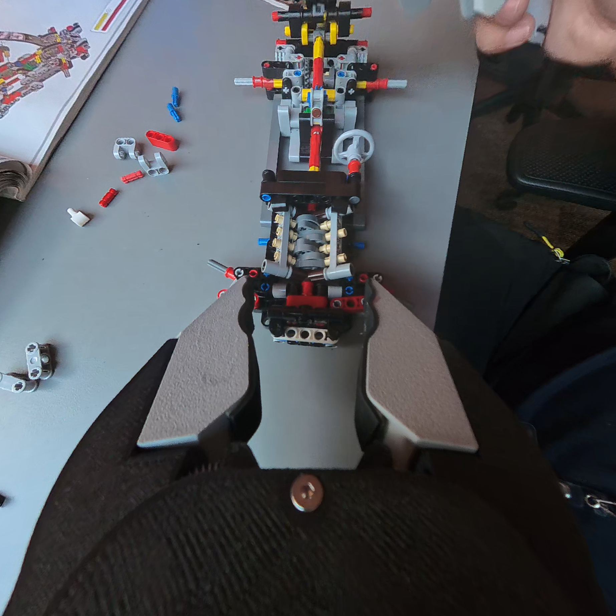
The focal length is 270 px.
How far away from the viewer does the surface at column 178, row 266 sit? Answer: about 188mm
Please report the distance between the lens and the surface at column 600, row 428. Answer: about 166mm
Who is nearer to the camera, the surface at column 360, row 329 or the surface at column 509, row 253? Answer: the surface at column 360, row 329
Give me the range from the camera to the surface at column 535, row 330. Answer: about 251mm
From where this photo was taken, how far away is the surface at column 385, row 473? Answer: about 53mm
